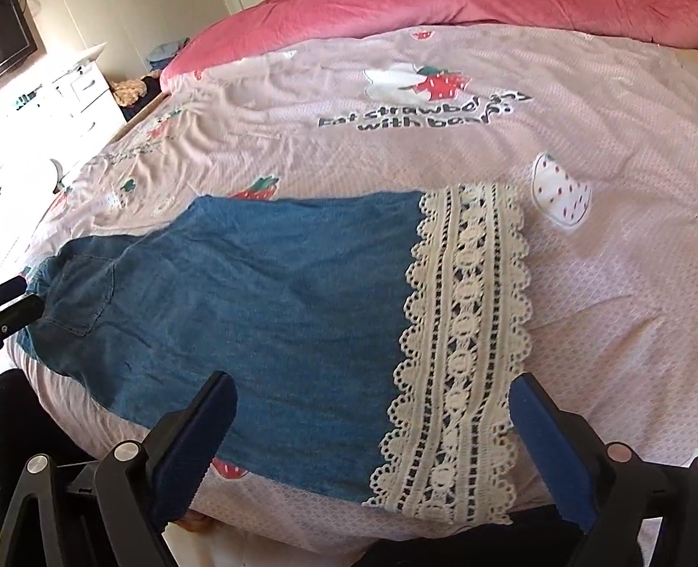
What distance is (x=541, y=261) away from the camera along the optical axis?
0.626 ft

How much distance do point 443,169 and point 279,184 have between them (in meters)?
0.166

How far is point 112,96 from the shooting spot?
4.575 feet

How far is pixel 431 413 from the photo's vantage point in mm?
165

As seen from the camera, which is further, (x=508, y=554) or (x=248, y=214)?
(x=248, y=214)

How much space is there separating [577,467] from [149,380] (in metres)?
0.263

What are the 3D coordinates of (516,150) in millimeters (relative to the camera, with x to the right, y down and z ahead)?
(143, -115, 270)

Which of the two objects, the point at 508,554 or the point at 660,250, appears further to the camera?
the point at 660,250

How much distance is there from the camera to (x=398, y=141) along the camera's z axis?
33.8 centimetres

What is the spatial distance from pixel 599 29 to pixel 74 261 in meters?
0.967

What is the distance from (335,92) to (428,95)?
0.145m

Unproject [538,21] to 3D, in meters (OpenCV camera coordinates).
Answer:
(0.358, -0.512, 0.489)

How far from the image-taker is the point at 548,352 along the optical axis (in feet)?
0.535

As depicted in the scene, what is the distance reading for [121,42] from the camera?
1.634 metres

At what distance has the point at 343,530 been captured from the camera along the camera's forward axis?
0.546ft

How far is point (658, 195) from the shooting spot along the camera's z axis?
7.83 inches

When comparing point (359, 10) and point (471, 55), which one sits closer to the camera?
point (471, 55)
